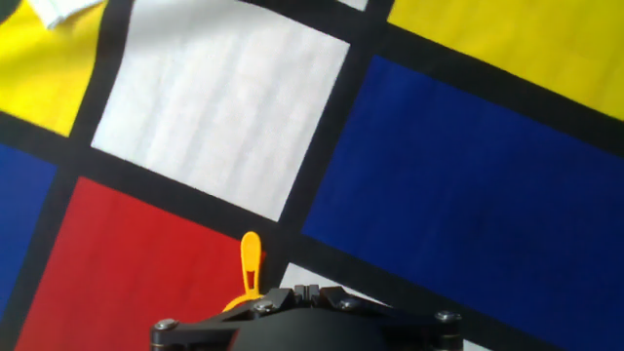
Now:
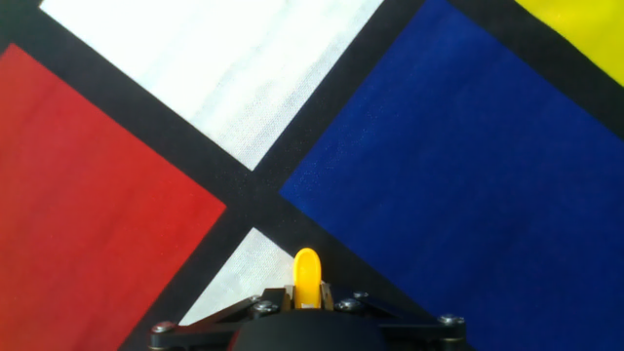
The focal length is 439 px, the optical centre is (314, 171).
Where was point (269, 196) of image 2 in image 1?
[295, 237]
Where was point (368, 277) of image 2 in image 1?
[383, 276]
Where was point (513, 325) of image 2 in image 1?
[500, 283]
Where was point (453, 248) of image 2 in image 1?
[441, 238]
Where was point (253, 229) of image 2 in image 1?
[290, 264]
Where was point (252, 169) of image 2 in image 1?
[276, 220]
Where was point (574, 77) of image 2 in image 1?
[497, 88]
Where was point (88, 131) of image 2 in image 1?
[151, 226]
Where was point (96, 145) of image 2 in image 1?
[160, 234]
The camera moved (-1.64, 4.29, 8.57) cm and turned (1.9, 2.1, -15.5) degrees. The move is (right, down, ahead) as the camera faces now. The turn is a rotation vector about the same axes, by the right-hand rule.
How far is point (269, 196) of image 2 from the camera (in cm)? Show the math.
In image 1: (295, 237)
Lens distortion: small
Without the rotation = (295, 237) rotated by (-1.9, -2.1, 15.5) degrees = (260, 242)
Disparity in y = 242 - 196 = 46 px
Pixels from centre = 242 - 171 = 71 px
Depth = (focal length * move down - pixels from centre * move ahead) / disparity = (439 * 4.29 - 71 * 8.57) / 46 = (1883.31 - 608.47) / 46 = 1274.84 / 46 = 27.7 cm
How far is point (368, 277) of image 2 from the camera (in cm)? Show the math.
In image 1: (383, 276)
Lens distortion: small
Without the rotation = (383, 276) rotated by (-1.9, -2.1, 15.5) degrees = (335, 304)
Disparity in x = 335 - 368 = -33 px
Pixels from centre = 335 - 314 = 21 px
Depth = (focal length * move right - pixels from centre * move ahead) / disparity = (439 * (-1.64) - 21 * 8.57) / (-33) = (-719.96 - 179.97) / (-33) = -899.93 / (-33) = 27.3 cm
